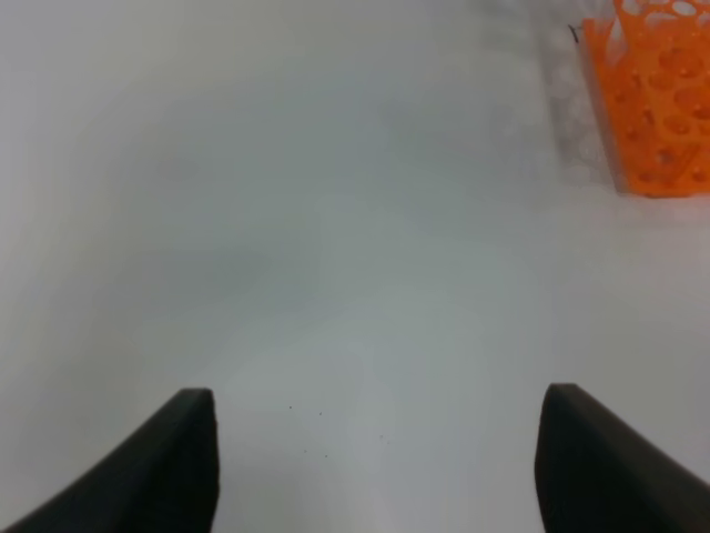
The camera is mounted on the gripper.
Question: Estimate depth: the test tube rack at pixel (x=655, y=99). Use centimeters.
Answer: Roughly 37.5 centimeters.

Question: What is the lateral distance, with direction, from the gripper tips to the test tube rack at pixel (x=655, y=99) (centimeters)?
Answer: Right: 16.0 centimeters.

